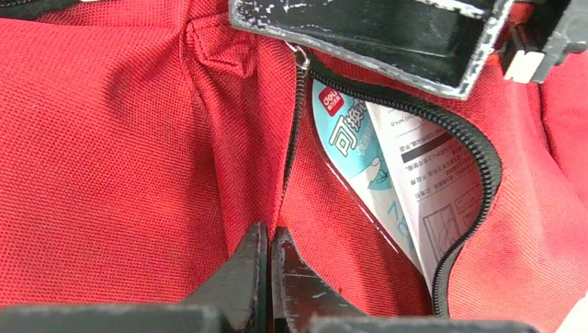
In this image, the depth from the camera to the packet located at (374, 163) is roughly 0.17 m.
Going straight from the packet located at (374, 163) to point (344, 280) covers 0.05 m.
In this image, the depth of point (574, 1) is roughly 0.10 m.
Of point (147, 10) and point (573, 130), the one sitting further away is point (573, 130).
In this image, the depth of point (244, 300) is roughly 0.08 m.
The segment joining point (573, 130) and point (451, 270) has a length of 0.16 m.
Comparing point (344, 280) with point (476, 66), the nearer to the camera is point (476, 66).
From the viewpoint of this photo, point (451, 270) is 0.17 m away.
